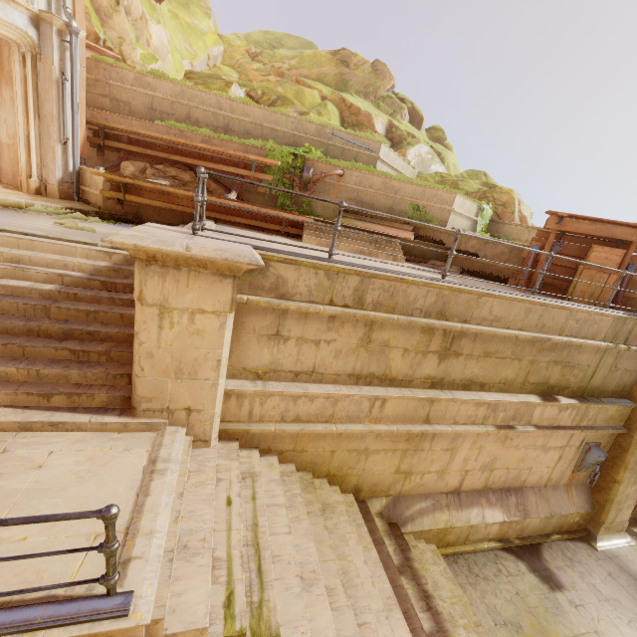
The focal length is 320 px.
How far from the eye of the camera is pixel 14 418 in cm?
384

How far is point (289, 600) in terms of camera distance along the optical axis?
3561 mm

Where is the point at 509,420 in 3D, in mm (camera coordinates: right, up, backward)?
(4163, -2228, -6957)

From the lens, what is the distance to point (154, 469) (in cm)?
371

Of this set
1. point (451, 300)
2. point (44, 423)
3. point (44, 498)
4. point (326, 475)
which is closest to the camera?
point (44, 498)

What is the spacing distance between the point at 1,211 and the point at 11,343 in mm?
4635

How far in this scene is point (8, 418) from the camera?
3.82 metres

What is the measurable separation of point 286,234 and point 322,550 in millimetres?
7852

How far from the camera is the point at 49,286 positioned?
16.6ft

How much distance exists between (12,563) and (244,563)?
2.13 metres

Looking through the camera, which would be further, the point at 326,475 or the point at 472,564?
the point at 472,564

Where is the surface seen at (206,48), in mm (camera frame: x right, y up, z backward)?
(-6460, 15590, -18375)

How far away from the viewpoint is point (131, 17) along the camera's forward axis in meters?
12.8

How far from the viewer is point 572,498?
27.5 ft

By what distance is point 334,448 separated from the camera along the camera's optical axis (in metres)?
5.96

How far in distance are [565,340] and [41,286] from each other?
9712 mm

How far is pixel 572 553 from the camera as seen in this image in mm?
7977

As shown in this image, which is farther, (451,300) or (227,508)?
(451,300)

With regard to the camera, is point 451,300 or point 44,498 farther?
point 451,300

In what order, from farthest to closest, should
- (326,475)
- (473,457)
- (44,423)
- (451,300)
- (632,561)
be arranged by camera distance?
1. (632,561)
2. (473,457)
3. (326,475)
4. (451,300)
5. (44,423)

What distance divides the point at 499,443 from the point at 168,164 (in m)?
12.8

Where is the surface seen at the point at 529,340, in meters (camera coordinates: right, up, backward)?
(4.33, -0.46, -6.56)

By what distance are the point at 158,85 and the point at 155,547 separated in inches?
547
